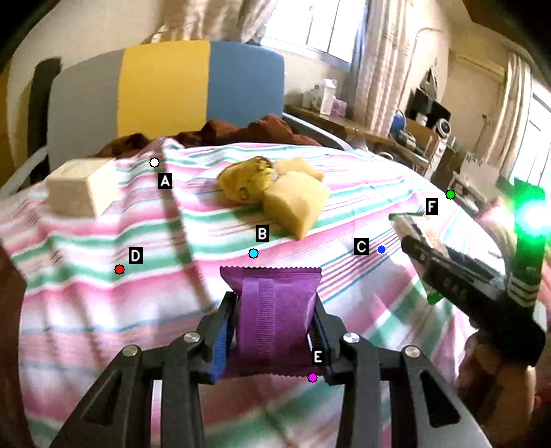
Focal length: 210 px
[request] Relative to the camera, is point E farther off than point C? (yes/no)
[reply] No
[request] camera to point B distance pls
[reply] About 7.2 inches
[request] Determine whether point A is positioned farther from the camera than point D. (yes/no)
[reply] Yes
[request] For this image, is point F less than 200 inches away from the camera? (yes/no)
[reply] Yes
